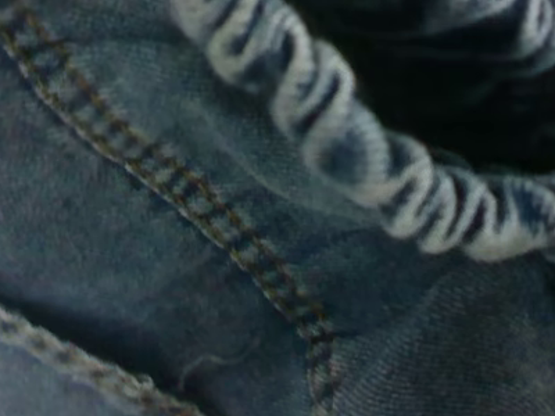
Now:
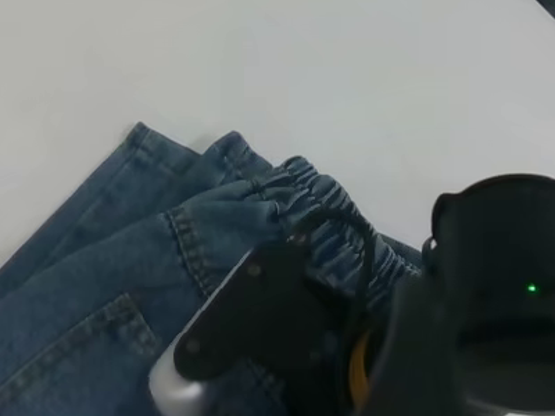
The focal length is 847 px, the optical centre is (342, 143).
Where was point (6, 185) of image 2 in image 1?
out of view
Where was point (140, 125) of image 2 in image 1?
out of view
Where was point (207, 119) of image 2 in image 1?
out of view
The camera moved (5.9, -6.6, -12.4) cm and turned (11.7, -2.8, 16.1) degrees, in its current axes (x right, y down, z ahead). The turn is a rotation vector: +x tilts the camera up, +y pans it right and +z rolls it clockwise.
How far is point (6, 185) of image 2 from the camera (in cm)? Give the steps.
In image 1: out of view, so can't triangulate
Depth ≈ 47.1 cm
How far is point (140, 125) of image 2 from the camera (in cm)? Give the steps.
In image 1: out of view, so can't triangulate
Depth ≈ 51.6 cm
